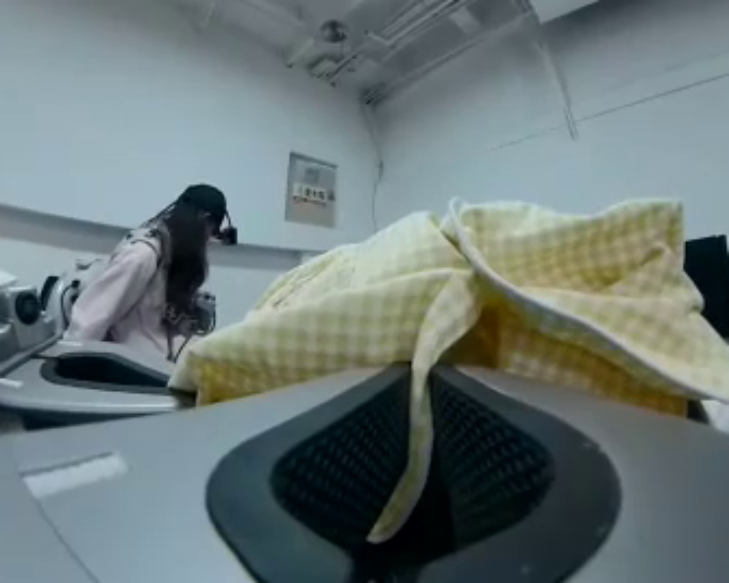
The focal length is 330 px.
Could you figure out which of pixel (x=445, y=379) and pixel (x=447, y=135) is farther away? pixel (x=447, y=135)
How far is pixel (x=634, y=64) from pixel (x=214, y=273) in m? 3.03
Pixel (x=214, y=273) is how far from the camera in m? 2.19
